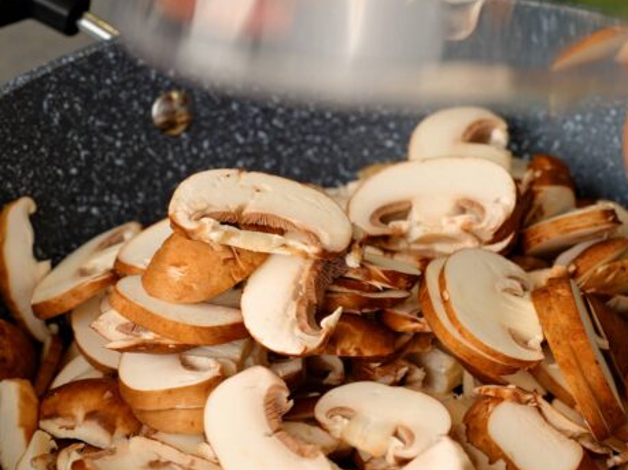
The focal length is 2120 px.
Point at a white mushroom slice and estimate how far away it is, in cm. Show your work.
Location: (259, 213)
Opposite edges: (173, 198), (350, 229)
Size in the image = √((350 − 173)² + (229 − 198)²) = 180 px
Physical size ≈ 4.9 cm
Distance from the camera = focal length × physical size ÷ size in the image = 2120 × 4.9 ÷ 180 = 57.7 cm
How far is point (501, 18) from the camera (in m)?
0.39
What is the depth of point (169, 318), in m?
0.56
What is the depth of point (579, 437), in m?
0.55
